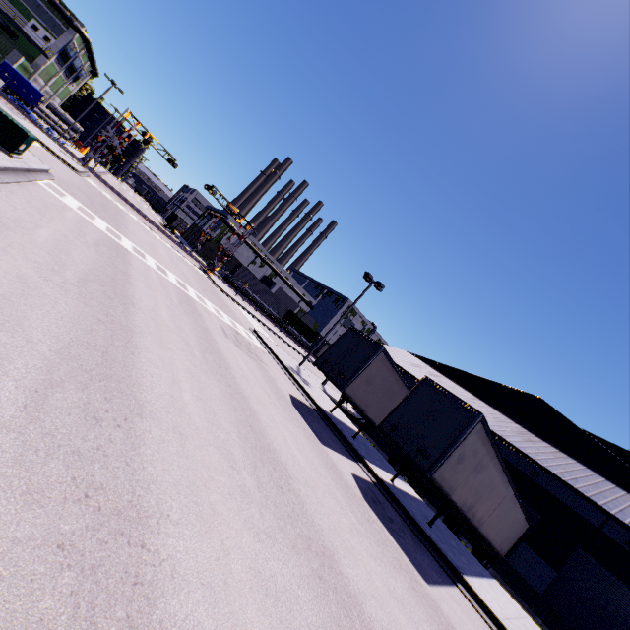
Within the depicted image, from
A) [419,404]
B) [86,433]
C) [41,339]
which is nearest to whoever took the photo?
[86,433]

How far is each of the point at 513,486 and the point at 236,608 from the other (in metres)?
16.8

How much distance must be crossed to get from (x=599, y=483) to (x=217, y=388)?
71.0ft

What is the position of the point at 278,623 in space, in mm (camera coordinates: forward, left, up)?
(3535, 414, -3463)

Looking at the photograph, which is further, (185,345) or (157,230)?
(157,230)

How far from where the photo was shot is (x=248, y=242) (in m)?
67.2

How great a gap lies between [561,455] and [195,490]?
2365 centimetres

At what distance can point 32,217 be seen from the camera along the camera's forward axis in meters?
8.89

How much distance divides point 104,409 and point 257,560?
2.90m

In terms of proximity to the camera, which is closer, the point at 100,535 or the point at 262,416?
the point at 100,535

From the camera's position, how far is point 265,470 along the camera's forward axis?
6480mm

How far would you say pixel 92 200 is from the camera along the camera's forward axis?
20109 millimetres

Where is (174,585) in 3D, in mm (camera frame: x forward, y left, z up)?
(3018, 1344, -2589)

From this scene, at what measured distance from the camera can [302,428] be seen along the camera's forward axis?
1152 cm

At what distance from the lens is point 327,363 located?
51.5 feet

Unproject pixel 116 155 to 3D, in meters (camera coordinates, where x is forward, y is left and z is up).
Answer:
(42.47, 26.74, 21.57)

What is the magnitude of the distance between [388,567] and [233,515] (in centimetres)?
459

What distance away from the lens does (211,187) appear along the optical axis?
39062 millimetres

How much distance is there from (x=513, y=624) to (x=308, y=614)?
9.90 meters

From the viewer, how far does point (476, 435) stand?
11.0m

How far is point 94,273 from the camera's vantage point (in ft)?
29.0

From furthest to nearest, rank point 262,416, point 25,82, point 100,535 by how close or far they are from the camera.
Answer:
point 25,82
point 262,416
point 100,535

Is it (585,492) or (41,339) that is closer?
(41,339)
